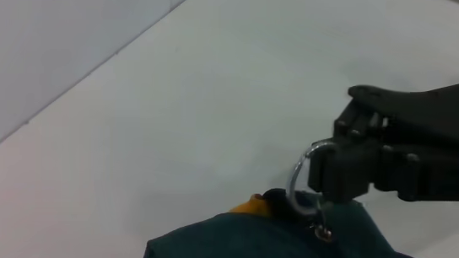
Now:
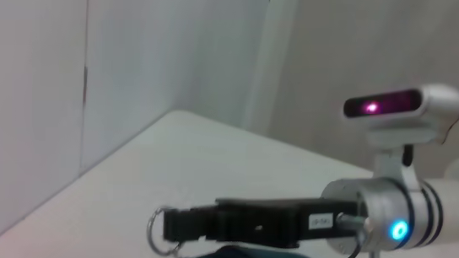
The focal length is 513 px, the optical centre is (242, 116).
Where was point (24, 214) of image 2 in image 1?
[116, 48]
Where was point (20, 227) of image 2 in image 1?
[114, 61]
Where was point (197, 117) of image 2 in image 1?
out of view
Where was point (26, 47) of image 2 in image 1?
out of view
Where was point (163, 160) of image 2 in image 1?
out of view
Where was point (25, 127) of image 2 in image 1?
out of view
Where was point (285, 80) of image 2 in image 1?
out of view
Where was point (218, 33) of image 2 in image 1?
out of view
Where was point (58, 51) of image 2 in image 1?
out of view
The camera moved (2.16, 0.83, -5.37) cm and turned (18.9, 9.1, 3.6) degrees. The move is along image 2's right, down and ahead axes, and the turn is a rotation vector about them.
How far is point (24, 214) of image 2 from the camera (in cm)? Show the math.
In image 1: (116, 48)
Lens distortion: small
Corrected for the turn = (116, 48) rotated by (-18.9, -9.1, -3.6) degrees = (23, 232)
Disparity in y = 232 - 214 = 18 px
Pixels from centre = 232 - 116 = 116 px
Depth = (focal length · move down - pixels from centre · move ahead) / disparity = (513 · 0.83 - 116 · (-5.37)) / 18 = (425.79 - (-622.92)) / 18 = 1048.71 / 18 = 58.3 cm
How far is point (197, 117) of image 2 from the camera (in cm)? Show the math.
In image 1: out of view, so can't triangulate
Depth by eye ≈ 89.0 cm
